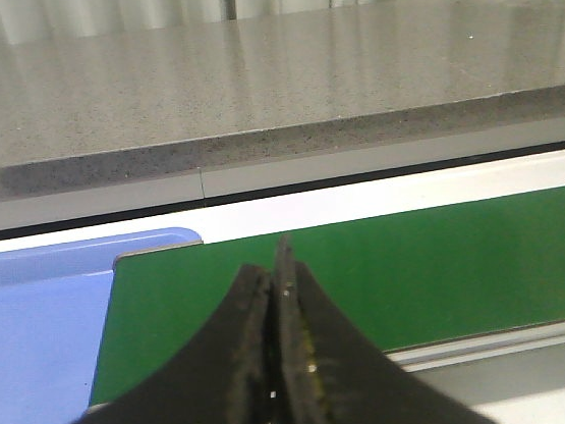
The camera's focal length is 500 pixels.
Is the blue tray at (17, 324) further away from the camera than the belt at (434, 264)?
yes
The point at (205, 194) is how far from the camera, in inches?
about 25 in
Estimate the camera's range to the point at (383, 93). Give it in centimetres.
about 65 cm
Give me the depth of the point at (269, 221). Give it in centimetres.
about 59 cm
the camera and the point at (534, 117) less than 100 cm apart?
yes
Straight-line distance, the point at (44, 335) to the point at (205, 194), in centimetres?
about 24 cm
